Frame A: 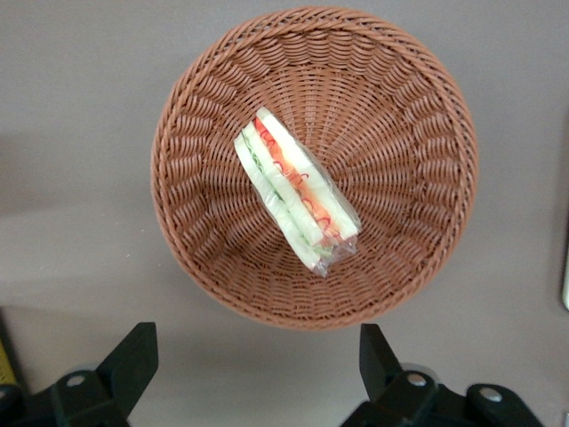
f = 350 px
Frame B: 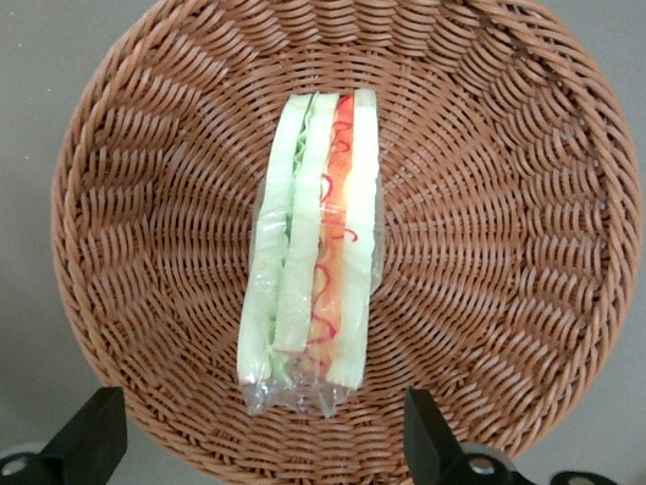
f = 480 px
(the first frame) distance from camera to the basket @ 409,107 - 32 cm
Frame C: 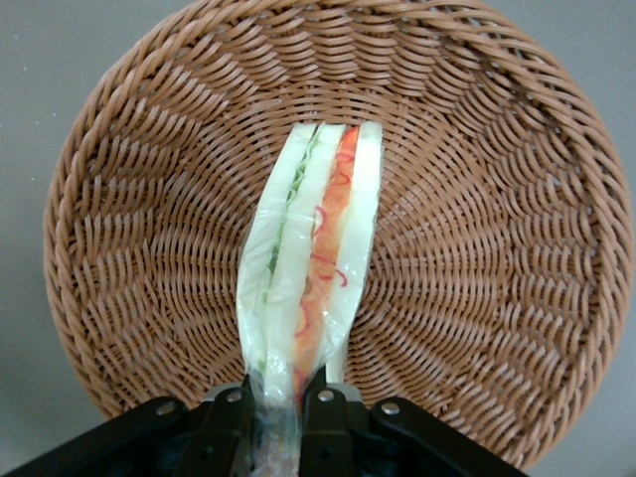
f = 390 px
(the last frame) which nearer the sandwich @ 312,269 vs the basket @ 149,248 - The sandwich
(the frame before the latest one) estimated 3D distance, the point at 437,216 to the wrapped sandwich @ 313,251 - 11 cm
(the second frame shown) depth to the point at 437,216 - 27 cm
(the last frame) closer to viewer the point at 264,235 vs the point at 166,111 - The point at 264,235
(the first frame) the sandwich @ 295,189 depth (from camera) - 27 cm
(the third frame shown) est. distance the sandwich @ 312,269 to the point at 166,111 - 12 cm
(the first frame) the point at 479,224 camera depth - 38 cm
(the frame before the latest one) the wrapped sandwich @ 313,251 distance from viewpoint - 19 cm
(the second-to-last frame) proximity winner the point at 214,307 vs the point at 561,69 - The point at 561,69
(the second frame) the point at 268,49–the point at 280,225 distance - 11 cm
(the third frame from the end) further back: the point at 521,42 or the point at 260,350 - The point at 260,350
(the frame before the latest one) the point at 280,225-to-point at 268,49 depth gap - 5 cm
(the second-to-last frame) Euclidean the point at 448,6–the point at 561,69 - 6 cm
